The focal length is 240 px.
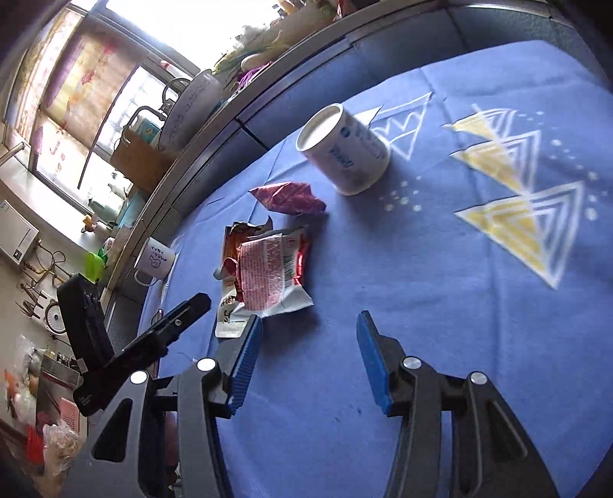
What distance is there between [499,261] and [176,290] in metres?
0.467

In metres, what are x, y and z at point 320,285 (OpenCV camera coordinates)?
(0.008, 0.018, 0.177)

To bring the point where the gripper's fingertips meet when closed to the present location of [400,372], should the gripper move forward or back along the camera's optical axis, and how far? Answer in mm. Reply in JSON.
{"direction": "back", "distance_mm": 54}

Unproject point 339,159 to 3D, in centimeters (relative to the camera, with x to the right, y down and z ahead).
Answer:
(2.3, -7.8, 16.6)

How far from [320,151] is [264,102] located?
50.7cm

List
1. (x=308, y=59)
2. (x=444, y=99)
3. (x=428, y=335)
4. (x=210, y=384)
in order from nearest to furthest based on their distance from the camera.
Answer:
(x=210, y=384), (x=428, y=335), (x=444, y=99), (x=308, y=59)

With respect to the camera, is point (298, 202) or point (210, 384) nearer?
point (210, 384)

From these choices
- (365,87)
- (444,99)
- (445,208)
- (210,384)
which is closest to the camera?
(210,384)

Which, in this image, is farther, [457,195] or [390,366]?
[457,195]

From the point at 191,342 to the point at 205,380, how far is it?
254mm

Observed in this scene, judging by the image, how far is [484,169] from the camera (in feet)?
0.368

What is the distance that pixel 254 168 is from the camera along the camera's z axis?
1.322 ft

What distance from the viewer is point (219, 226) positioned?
386 mm

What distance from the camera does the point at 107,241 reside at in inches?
45.11

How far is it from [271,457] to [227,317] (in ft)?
0.484

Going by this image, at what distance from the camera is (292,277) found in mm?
182

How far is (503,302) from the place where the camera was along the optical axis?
8.7 cm

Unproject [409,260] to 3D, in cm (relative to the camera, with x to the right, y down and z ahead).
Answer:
(6.2, -0.1, 13.7)

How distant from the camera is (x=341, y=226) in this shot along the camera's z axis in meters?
0.189

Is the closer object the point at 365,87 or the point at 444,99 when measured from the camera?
the point at 444,99

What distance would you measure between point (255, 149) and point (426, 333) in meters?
0.658

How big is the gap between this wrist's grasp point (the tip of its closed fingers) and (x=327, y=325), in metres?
0.031

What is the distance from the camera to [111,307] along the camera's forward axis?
952 millimetres

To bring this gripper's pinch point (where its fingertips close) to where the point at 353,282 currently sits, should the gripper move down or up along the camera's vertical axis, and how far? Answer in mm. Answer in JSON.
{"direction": "up", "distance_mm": 23}

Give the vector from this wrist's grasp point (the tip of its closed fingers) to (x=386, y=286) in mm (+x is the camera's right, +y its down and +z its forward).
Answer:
(47, -21, 11)

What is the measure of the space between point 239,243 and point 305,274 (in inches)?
3.44
